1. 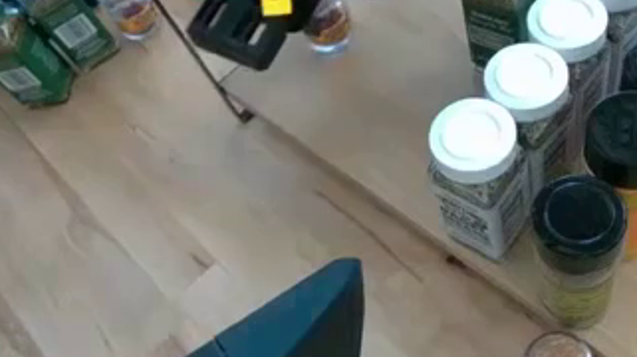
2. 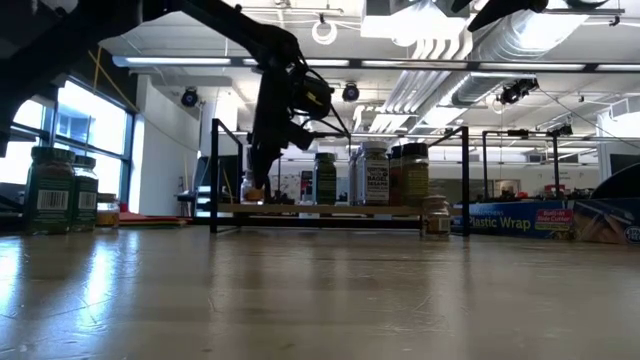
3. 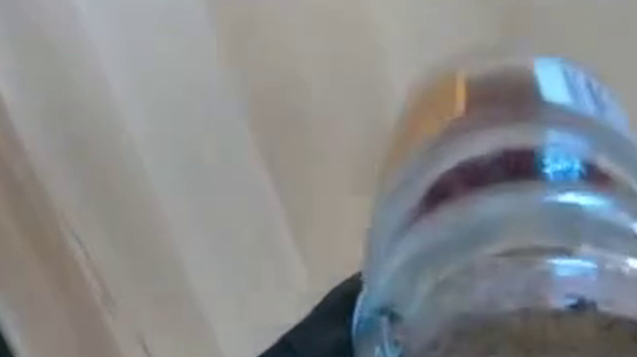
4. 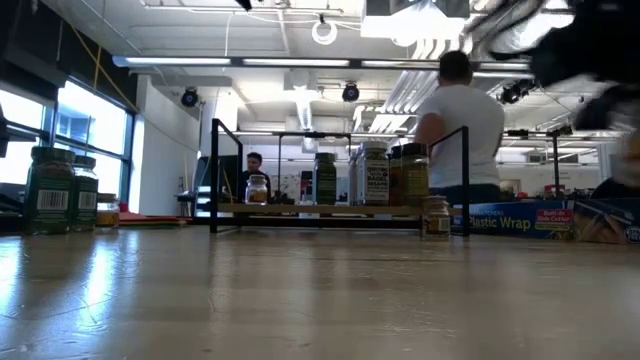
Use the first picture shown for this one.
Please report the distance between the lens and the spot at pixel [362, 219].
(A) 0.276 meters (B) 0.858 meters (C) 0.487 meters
(C)
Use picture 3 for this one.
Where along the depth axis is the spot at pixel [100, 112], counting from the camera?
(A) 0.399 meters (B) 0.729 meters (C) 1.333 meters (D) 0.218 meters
(D)
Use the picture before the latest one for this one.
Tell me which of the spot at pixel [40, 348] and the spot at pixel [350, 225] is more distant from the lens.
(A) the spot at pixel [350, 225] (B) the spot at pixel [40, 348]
(B)
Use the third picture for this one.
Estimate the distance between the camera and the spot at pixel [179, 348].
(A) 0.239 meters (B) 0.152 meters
(A)
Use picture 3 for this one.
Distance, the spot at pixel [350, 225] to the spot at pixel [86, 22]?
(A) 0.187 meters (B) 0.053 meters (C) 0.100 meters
(C)
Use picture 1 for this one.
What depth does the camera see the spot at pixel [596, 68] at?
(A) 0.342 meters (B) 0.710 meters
(A)
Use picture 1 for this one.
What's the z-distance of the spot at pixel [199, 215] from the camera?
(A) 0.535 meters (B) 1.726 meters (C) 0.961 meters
(A)
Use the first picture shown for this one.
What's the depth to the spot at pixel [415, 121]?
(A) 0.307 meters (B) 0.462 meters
(B)
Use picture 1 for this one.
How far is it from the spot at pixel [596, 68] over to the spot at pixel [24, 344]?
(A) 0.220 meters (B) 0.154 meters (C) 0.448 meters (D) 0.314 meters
(C)
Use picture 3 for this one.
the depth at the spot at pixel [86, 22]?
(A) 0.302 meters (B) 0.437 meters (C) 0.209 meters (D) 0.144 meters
(C)
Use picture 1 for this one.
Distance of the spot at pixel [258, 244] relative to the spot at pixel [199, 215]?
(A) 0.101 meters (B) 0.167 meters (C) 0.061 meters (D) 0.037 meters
(C)
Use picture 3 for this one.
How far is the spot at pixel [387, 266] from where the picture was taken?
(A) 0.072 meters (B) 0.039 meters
(A)
